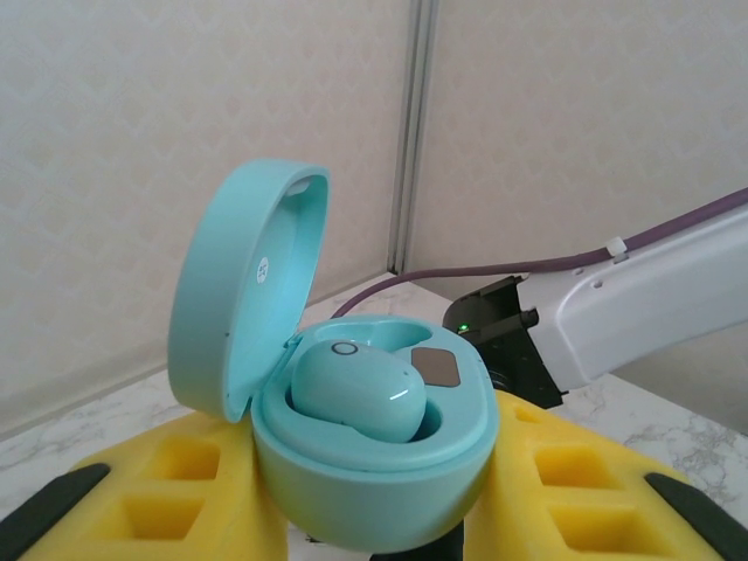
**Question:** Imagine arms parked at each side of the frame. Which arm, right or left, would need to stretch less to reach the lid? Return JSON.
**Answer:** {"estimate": "left"}

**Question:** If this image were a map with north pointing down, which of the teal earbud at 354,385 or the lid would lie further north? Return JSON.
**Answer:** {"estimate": "the teal earbud"}

